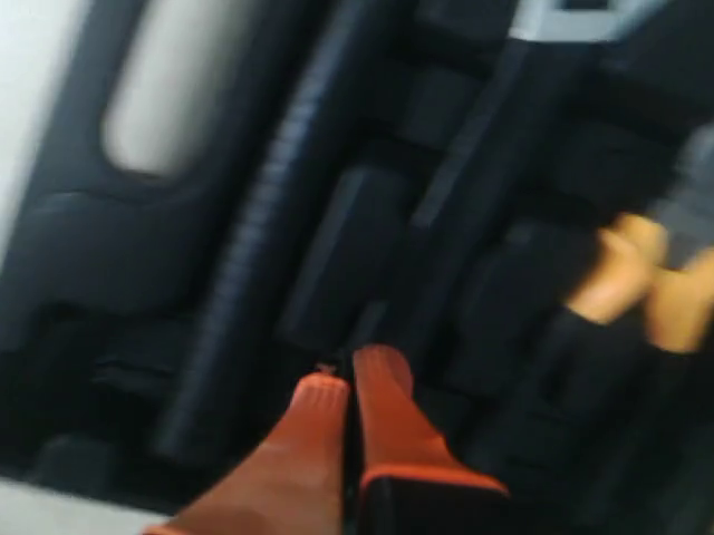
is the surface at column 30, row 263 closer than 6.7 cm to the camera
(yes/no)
no
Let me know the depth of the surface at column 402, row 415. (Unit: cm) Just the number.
8.9
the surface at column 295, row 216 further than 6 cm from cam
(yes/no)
yes
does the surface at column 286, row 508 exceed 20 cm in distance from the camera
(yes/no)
no
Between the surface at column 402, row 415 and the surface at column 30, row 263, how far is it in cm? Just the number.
10.3
